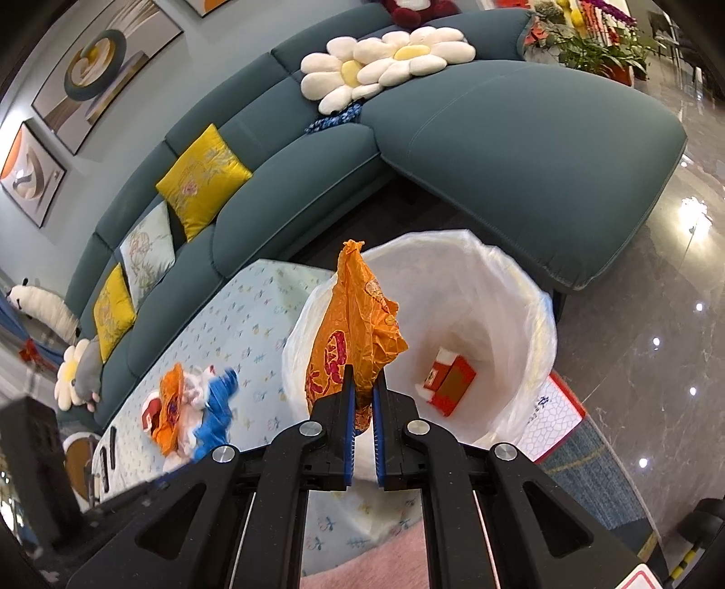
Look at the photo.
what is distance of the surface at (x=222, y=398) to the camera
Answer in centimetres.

35.2 cm

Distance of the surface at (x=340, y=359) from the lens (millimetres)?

134 mm

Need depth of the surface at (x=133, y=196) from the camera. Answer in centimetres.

106.3 cm

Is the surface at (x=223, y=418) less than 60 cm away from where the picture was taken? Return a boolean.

true

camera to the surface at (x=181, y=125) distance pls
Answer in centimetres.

99.1 cm

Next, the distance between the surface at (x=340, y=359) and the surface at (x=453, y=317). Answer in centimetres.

29.0 cm

